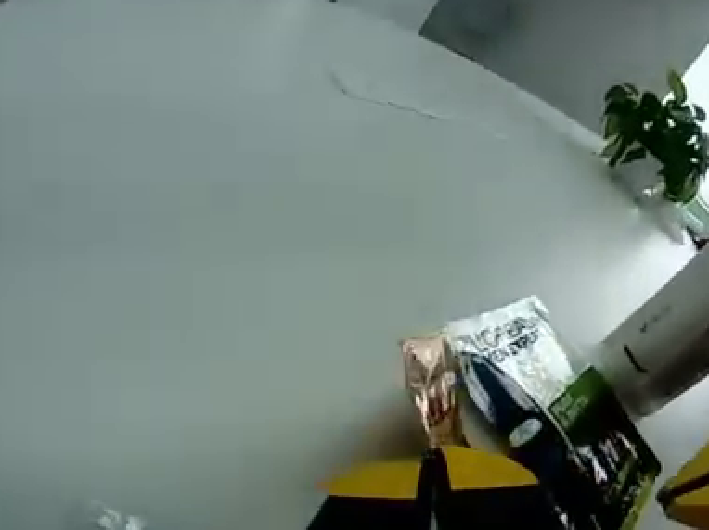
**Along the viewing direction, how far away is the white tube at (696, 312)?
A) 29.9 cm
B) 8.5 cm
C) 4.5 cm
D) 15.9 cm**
D)

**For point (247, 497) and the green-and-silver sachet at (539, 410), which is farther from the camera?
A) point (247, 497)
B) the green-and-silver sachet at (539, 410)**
B)

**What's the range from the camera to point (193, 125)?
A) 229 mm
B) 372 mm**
A)

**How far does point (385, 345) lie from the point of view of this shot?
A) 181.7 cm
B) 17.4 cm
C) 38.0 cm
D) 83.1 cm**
B)

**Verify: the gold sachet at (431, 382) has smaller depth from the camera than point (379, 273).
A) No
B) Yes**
B)

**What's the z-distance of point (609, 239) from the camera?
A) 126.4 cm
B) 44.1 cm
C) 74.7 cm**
B)

